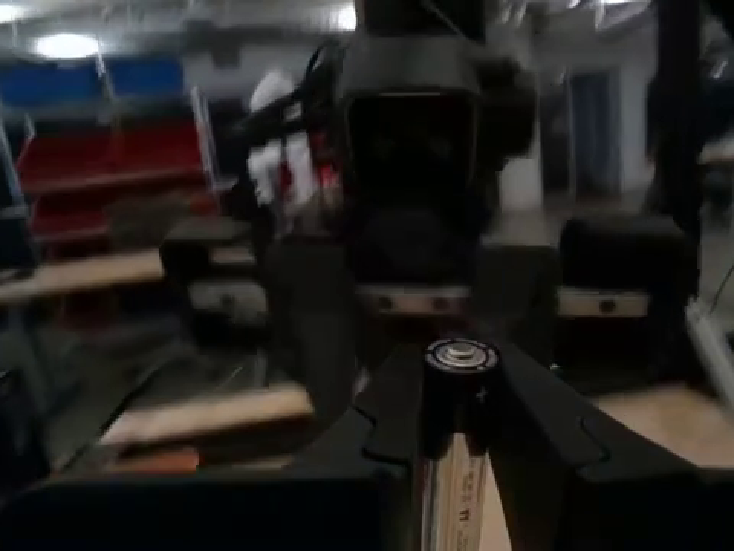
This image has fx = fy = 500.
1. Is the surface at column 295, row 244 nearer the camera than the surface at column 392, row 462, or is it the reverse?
The surface at column 392, row 462.
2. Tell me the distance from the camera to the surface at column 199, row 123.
353.9 cm.
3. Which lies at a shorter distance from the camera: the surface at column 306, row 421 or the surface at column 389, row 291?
The surface at column 389, row 291.
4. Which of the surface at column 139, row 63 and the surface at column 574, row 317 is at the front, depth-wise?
The surface at column 574, row 317.
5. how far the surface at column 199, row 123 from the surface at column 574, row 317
373.4 cm.
